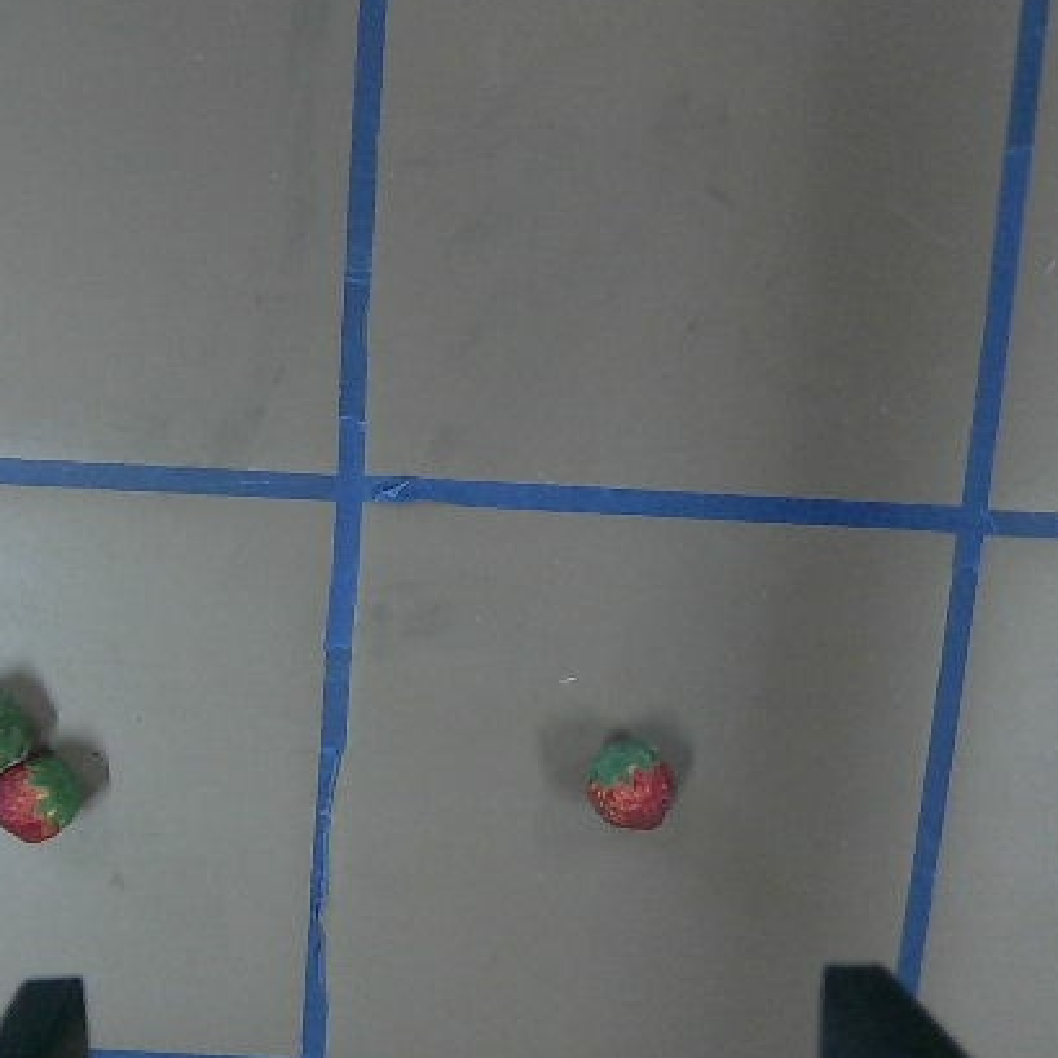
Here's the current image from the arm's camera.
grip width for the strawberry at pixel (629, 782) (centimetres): 3.2
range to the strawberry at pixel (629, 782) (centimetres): 44.1
